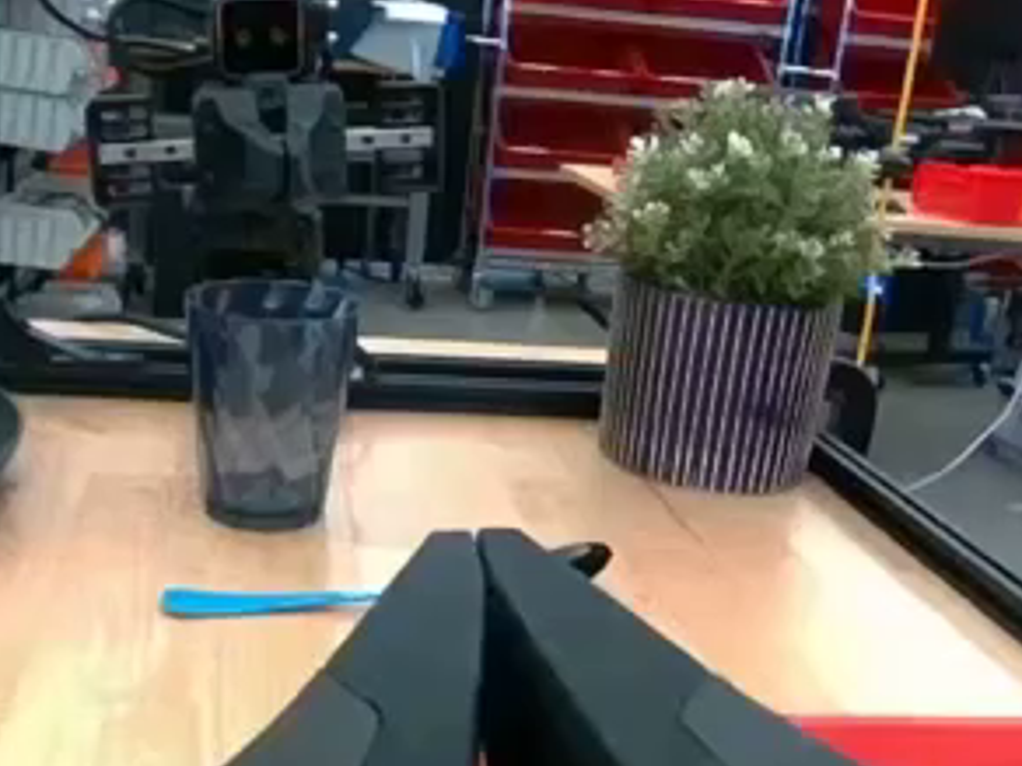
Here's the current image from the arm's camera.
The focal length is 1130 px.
What's the camera's distance to the cup? I need it in inches. No need to be exact.
21 inches

How long is the cup in actual size? I need it in inches. No need to be exact.
5 inches

Can you estimate how wide the cup actually is? I need it in inches. No need to be exact.
3 inches

